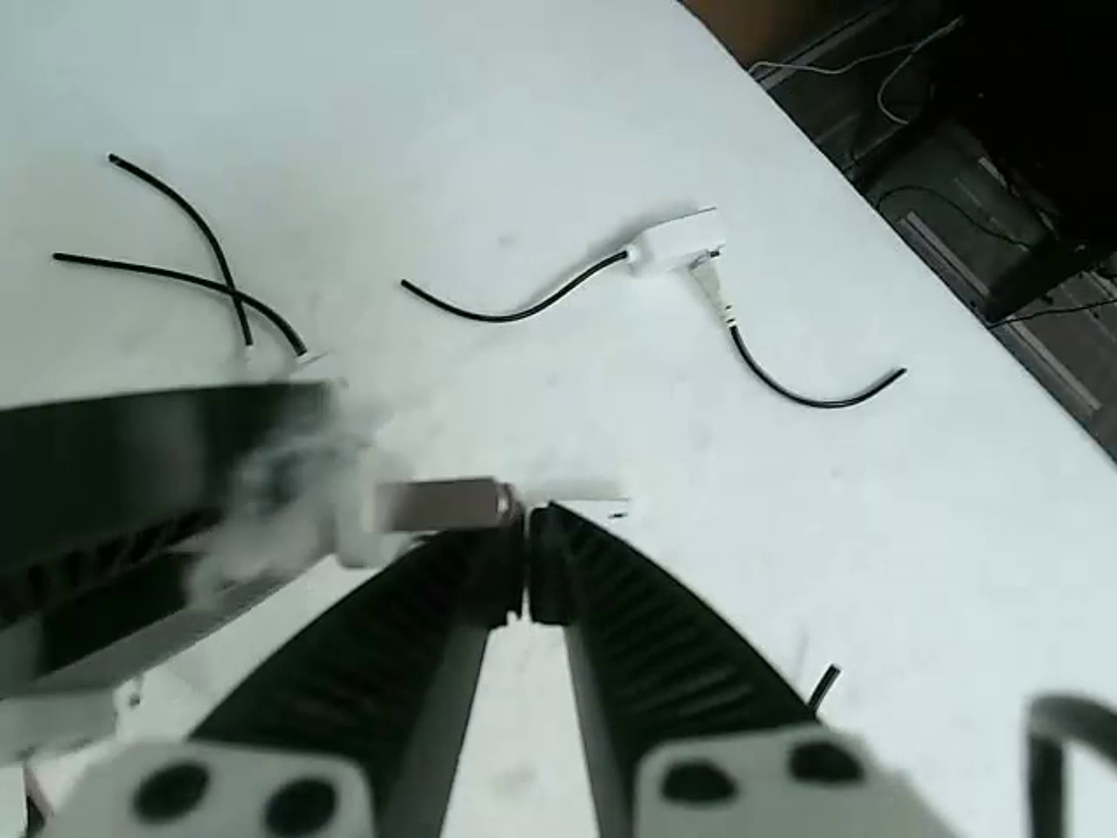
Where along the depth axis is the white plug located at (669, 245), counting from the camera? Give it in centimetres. 42.8 centimetres
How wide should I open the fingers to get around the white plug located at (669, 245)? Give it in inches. 1.0 inches
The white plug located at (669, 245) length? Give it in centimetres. 5.6 centimetres
